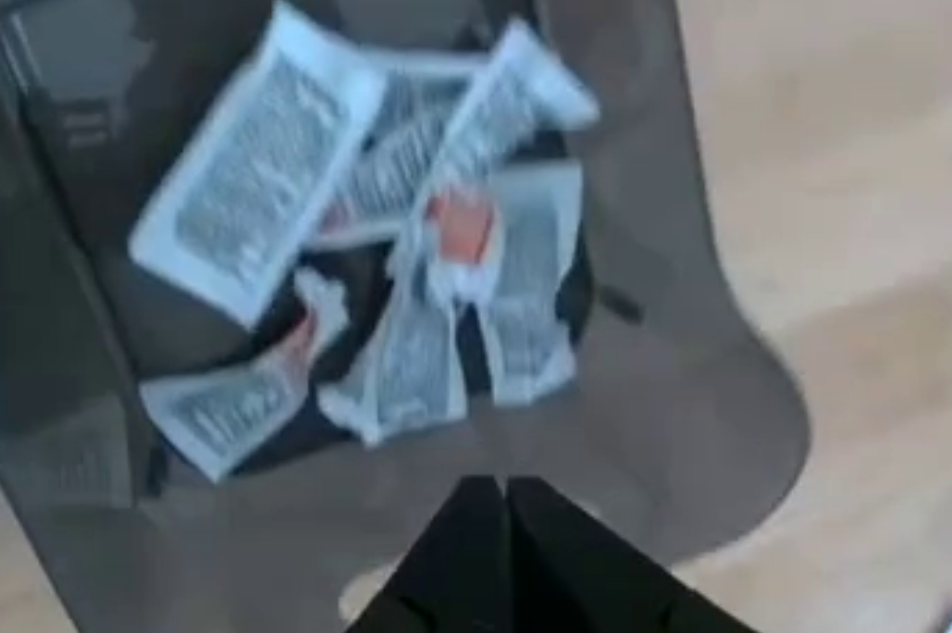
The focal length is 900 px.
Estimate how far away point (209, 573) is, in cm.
24.2
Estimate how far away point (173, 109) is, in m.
0.201
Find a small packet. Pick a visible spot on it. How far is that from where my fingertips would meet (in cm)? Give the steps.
Where the fingertips would meet: at (496, 507), depth: about 11.0 cm
Small packet: at (401, 392), depth: about 22.4 cm
Forward = object depth - fingertip depth = 22.4 - 11.0 = 11.4 cm
Right of the fingertips: about -1.3 cm
Down from the fingertips: about -0.9 cm
Total distance = sqrt(forward^2 + right^2 + down^2) = sqrt(11.4^2 + (-1.3)^2 + (-0.9)^2) = 11.5 cm
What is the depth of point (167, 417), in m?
0.220
